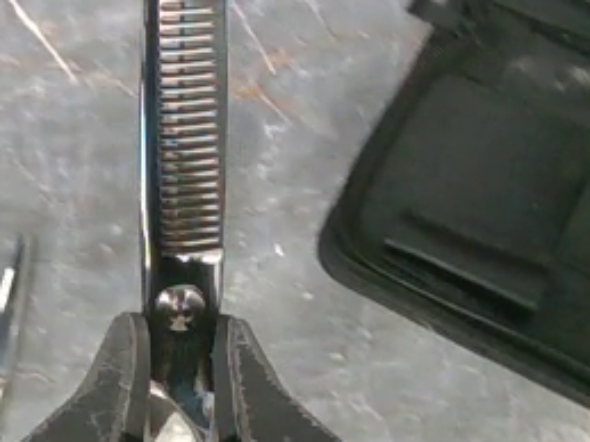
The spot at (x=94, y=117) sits 15.0 inches from the camera.
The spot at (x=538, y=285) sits 12.1 inches from the camera.
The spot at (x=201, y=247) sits 5.6 inches from the camera.
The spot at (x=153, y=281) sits 5.6 inches from the camera.
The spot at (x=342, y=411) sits 13.8 inches from the camera.
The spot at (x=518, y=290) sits 12.1 inches from the camera.
